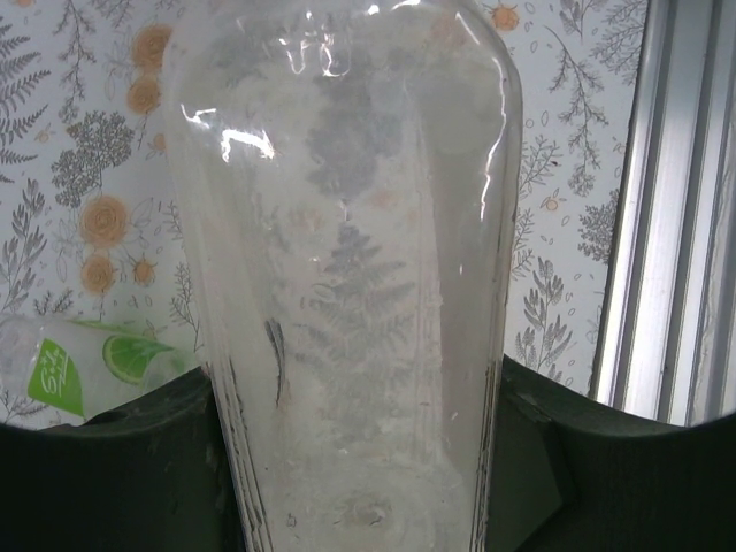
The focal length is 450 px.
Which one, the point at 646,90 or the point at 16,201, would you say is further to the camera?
the point at 16,201

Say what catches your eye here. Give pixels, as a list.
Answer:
- plain clear plastic bottle (346, 174)

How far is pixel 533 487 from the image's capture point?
6.8 cm

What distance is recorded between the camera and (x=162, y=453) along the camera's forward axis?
0.065 m

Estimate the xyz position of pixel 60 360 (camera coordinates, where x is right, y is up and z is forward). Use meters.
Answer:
(-0.192, -0.053, 0.283)

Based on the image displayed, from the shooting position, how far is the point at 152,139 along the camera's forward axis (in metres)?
0.355

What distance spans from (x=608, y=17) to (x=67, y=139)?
43.1 centimetres

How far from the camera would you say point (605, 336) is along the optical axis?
1.008 ft

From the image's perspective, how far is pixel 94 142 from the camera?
36.1 cm

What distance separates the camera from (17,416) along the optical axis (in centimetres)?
34.5

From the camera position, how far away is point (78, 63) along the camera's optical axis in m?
0.369

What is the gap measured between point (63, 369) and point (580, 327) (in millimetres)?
341

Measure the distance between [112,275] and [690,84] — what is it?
0.451 meters

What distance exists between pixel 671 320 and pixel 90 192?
1.450 feet

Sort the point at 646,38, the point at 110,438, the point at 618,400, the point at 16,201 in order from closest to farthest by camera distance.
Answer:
the point at 110,438, the point at 618,400, the point at 646,38, the point at 16,201

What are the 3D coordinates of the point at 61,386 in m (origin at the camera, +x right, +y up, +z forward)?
(-0.191, -0.070, 0.282)

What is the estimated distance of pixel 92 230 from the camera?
0.353 metres

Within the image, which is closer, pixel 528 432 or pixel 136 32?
pixel 528 432
